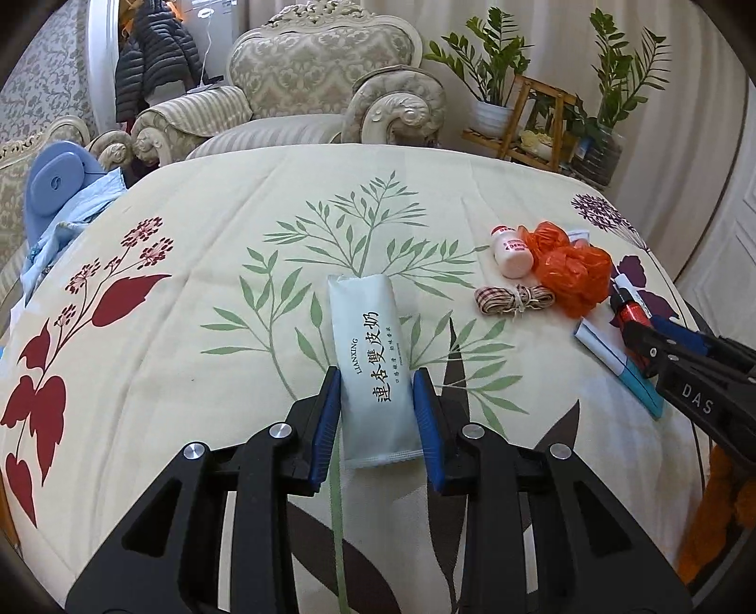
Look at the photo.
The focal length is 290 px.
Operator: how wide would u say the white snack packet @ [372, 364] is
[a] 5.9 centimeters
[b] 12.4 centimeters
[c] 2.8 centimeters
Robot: [c] 2.8 centimeters
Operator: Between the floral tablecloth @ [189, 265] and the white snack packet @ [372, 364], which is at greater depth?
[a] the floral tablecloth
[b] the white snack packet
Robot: [a] the floral tablecloth
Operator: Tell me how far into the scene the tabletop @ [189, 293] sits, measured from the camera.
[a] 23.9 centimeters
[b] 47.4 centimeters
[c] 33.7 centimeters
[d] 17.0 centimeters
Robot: [d] 17.0 centimeters
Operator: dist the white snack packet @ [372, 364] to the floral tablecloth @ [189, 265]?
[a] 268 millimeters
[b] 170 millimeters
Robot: [b] 170 millimeters
